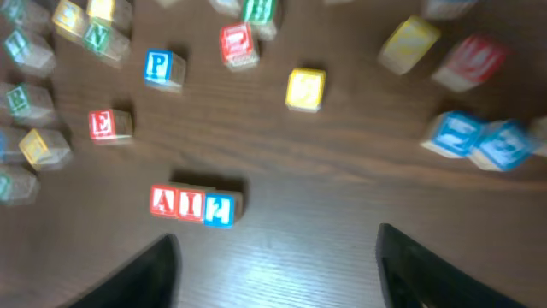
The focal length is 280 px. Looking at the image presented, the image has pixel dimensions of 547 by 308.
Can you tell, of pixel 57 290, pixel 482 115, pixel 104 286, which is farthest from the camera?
pixel 57 290

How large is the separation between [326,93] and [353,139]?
53 mm

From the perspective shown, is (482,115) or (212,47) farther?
(212,47)

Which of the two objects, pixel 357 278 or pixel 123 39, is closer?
pixel 357 278

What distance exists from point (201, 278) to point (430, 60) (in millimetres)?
324

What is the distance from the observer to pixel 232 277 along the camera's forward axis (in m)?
0.297

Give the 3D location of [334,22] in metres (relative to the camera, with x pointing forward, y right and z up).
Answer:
(0.280, 0.065, 0.132)

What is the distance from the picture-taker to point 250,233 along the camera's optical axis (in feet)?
0.964

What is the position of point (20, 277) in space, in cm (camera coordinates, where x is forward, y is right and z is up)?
(35.6, -32.4, -16.1)

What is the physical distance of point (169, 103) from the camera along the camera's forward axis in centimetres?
31.6

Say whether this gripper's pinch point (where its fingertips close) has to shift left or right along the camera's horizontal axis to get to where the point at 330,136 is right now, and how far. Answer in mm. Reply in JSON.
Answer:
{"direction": "right", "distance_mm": 60}

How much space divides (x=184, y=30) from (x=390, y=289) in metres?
0.322

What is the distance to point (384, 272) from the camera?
0.088 meters

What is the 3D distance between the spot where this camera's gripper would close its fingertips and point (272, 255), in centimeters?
20.6

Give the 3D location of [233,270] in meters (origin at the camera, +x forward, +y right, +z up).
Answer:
(0.297, -0.040, -0.126)

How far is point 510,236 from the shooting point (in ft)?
0.802

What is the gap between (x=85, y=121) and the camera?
339mm

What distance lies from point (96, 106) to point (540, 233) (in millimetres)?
477

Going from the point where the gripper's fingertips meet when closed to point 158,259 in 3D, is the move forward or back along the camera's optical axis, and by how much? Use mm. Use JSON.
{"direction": "back", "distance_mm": 18}

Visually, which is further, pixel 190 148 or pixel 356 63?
pixel 190 148

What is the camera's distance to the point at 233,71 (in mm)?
301

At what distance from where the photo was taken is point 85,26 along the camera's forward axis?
31.6 cm

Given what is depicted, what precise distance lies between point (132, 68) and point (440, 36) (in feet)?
1.090

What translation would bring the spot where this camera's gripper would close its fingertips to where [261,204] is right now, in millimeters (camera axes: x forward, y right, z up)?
(197, -10, -20)

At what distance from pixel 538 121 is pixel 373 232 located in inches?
6.79

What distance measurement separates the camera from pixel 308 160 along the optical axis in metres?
0.283

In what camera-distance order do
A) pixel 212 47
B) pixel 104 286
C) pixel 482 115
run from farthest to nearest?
1. pixel 212 47
2. pixel 482 115
3. pixel 104 286
